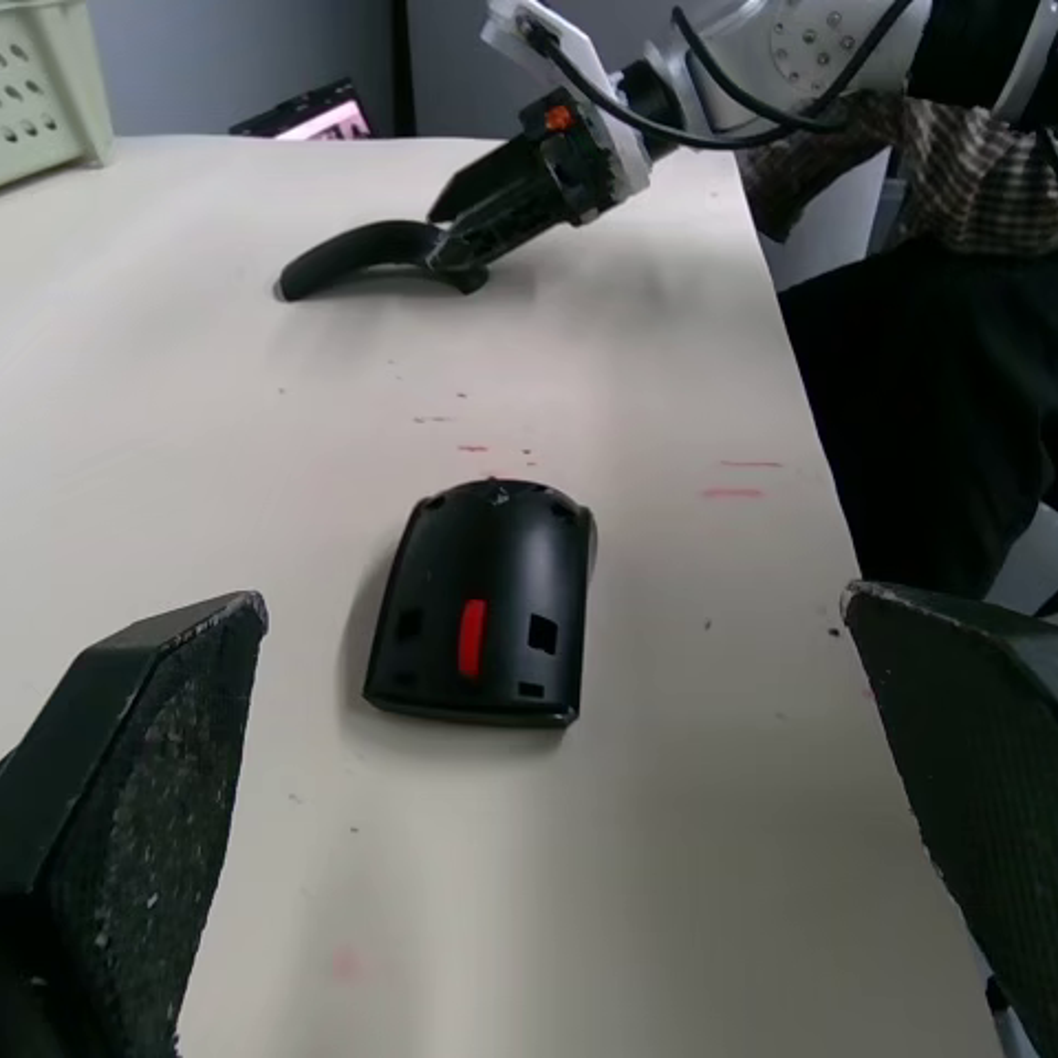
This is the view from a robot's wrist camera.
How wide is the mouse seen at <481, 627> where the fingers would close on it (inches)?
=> My estimate is 2.2 inches.
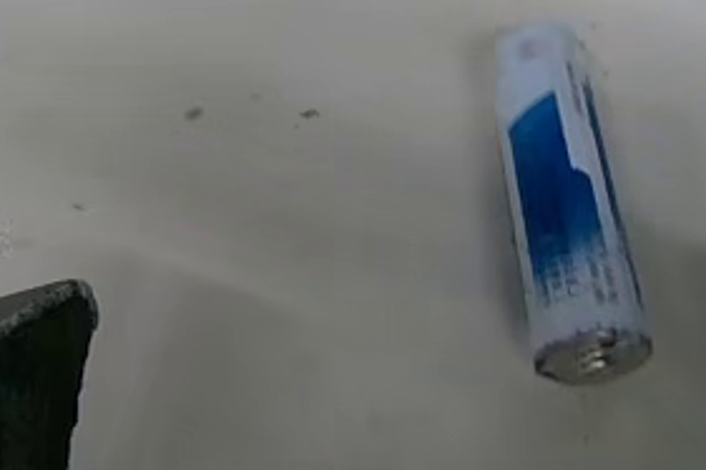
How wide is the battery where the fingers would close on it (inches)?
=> My estimate is 0.5 inches.
